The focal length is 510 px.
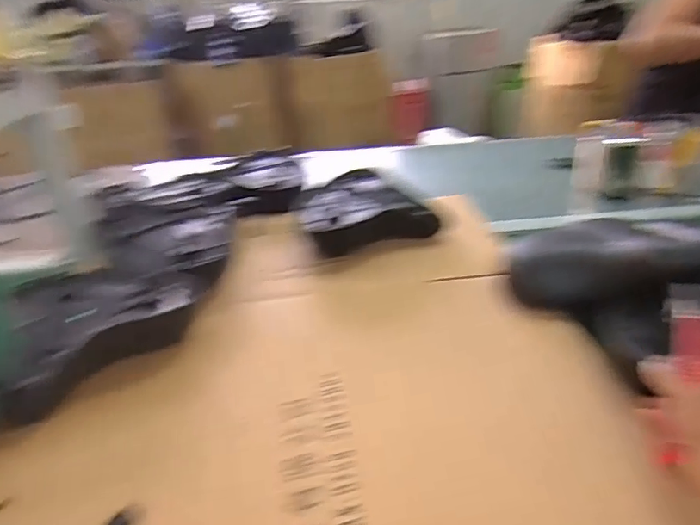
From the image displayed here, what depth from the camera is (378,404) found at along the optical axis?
0.729 m

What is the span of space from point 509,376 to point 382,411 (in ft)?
0.615

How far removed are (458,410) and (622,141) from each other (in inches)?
26.52

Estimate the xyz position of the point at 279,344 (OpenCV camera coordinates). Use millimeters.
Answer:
(-107, 125, 773)

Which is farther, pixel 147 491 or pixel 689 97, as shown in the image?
pixel 689 97

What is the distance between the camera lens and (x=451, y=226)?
35.34 inches

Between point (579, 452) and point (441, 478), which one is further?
point (441, 478)

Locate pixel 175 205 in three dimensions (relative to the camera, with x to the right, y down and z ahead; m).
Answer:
(-0.329, -0.108, 0.961)

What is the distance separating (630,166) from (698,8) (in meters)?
0.813

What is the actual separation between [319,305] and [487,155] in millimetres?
1692

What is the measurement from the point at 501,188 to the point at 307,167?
131.4cm

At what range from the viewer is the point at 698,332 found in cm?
46.9

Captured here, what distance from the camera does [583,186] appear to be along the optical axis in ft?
3.442

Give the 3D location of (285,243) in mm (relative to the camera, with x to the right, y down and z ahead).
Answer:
(-106, -30, 836)

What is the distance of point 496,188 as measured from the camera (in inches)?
87.97

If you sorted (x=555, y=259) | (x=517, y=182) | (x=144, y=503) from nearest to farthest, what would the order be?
(x=144, y=503), (x=555, y=259), (x=517, y=182)

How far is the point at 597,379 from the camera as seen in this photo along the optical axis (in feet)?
1.860

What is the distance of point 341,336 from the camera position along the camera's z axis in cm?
77.0

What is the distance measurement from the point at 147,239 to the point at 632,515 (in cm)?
71.4

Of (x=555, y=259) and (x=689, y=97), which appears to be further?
(x=689, y=97)

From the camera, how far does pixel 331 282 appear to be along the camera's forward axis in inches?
31.55

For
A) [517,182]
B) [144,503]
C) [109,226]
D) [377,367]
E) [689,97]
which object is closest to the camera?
[144,503]

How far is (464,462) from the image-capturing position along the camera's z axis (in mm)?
655
